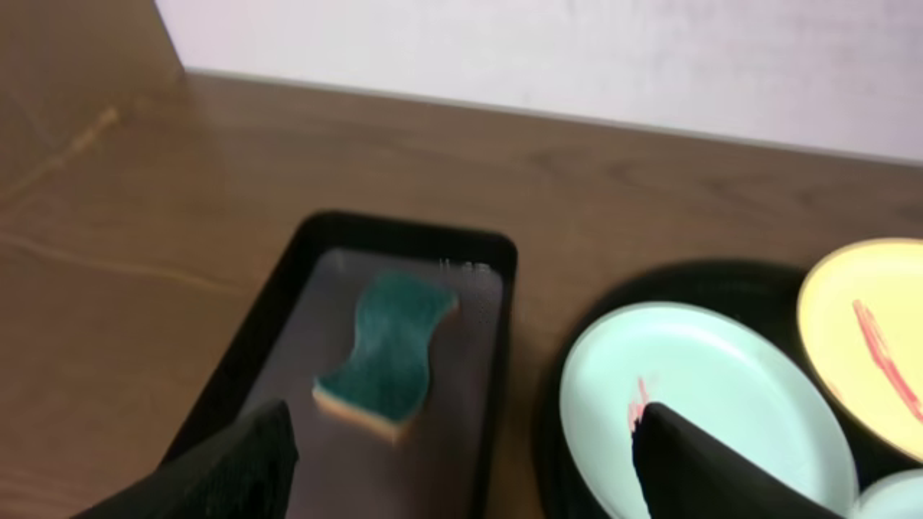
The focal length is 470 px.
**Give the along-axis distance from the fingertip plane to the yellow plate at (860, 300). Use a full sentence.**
The approach-axis offset between the TCP and the yellow plate is 24.9 cm.

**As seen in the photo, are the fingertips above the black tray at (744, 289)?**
No.

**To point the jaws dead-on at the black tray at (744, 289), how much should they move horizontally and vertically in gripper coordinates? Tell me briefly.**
The gripper should go 24.2 cm right and 12.7 cm down.

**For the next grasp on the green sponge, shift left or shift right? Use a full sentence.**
Aligning the TCP with the green sponge requires a shift to the left.

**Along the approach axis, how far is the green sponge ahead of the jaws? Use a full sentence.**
The axial distance from the jaws to the green sponge is 16.7 cm.

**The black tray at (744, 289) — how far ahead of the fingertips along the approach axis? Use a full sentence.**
Along where the gripper points, the separation between its tips and the black tray at (744, 289) is 28.1 cm.

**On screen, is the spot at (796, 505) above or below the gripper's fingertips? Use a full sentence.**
The spot at (796, 505) appears below the gripper's fingertips in the photo.

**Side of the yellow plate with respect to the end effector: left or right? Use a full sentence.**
Compared with the jaws, the yellow plate is off to the right.

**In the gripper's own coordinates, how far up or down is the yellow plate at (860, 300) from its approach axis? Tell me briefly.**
Shift 12.0 cm down.

